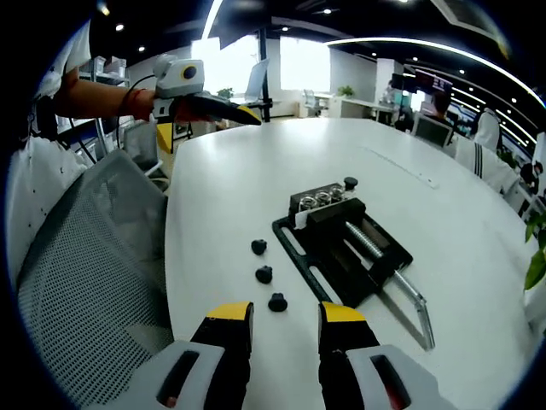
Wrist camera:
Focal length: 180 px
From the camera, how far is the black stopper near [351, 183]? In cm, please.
roughly 21.7 centimetres
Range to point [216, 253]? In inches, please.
roughly 8.6 inches
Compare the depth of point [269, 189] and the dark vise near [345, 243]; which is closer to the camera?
the dark vise near [345, 243]
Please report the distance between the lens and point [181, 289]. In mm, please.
roughly 175 millimetres
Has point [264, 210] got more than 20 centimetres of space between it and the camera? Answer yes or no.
yes
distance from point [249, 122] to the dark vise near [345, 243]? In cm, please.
roughly 22.9 centimetres
